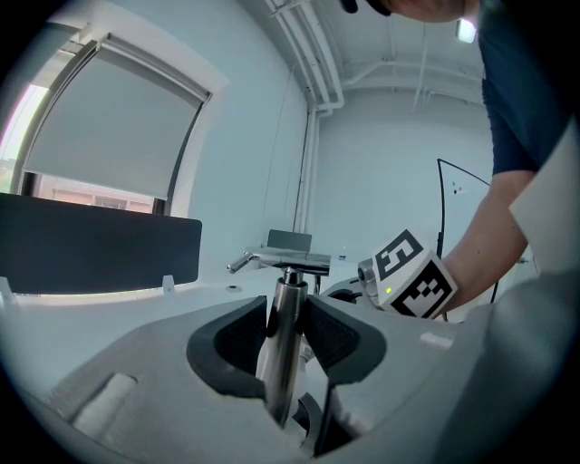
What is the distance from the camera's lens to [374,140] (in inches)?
55.04

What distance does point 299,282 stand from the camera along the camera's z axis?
0.330 feet

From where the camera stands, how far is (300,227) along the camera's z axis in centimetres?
142.3

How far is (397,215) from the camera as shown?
1.291m

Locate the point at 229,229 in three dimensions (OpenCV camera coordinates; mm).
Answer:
(-306, -4, 681)

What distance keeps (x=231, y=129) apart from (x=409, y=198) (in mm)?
1797

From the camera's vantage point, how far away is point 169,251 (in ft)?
1.188

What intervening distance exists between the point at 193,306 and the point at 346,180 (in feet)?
5.793

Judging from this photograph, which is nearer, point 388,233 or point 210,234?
point 210,234

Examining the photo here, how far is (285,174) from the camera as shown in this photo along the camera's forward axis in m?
1.137

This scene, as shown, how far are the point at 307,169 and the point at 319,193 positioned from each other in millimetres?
355

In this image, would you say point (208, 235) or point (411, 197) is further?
point (411, 197)

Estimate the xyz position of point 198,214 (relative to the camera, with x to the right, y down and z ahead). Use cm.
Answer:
(-37.7, -6.8, 51.5)

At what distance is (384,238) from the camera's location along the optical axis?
4.396ft

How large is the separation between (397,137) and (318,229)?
5.314 ft

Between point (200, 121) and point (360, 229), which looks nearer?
point (200, 121)

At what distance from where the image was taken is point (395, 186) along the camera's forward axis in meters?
1.304

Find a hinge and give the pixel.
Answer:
[290,264]
